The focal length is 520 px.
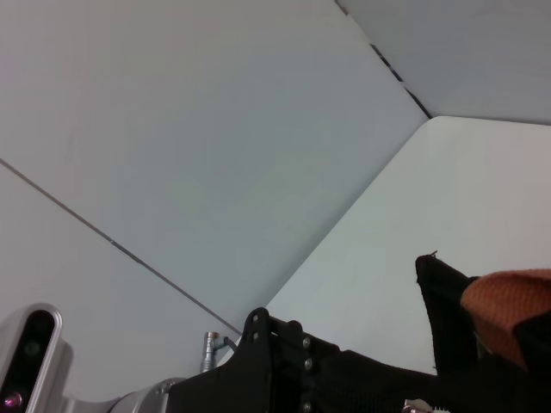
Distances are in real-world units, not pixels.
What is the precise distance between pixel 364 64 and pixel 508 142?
21.5 cm

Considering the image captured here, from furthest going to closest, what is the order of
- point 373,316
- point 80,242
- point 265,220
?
point 265,220
point 80,242
point 373,316

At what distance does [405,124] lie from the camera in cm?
73.2

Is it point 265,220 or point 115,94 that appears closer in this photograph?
point 115,94

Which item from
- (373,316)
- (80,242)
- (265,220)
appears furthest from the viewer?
(265,220)

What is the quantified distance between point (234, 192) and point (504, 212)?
319mm

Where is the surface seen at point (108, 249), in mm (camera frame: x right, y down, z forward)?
(-207, 49, 625)

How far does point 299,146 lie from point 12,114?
0.332 m

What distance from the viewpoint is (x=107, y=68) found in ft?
1.881

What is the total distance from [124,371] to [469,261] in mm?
445

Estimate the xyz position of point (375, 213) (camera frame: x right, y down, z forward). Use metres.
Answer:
(0.118, 0.008, 0.653)

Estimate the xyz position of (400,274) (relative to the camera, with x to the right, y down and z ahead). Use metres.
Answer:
(0.125, 0.070, 0.548)

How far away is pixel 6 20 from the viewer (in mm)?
527

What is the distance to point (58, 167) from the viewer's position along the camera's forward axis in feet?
1.910

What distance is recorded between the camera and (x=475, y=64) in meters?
0.562

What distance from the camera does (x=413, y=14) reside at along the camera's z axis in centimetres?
56.6

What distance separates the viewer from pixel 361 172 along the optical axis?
0.724m

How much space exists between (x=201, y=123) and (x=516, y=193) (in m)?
0.355

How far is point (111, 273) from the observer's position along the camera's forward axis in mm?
633

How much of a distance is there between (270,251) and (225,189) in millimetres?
109

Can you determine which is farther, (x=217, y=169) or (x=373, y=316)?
(x=217, y=169)

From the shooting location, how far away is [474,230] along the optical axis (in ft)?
1.688

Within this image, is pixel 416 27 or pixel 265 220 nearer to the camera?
pixel 416 27
